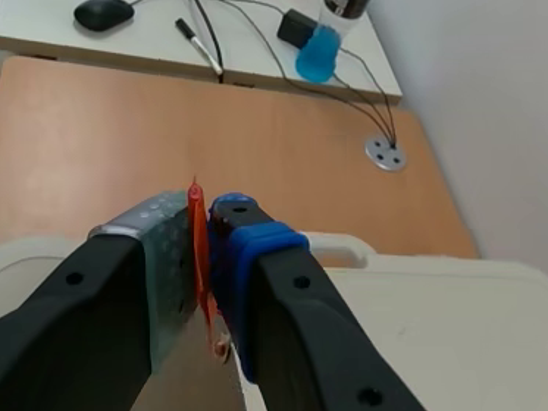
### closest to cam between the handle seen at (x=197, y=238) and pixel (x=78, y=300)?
Going with pixel (x=78, y=300).

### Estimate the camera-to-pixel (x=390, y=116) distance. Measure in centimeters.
Somewhere near 100.9 cm.

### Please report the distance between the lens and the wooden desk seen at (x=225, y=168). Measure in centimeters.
The depth is 81.3 cm.

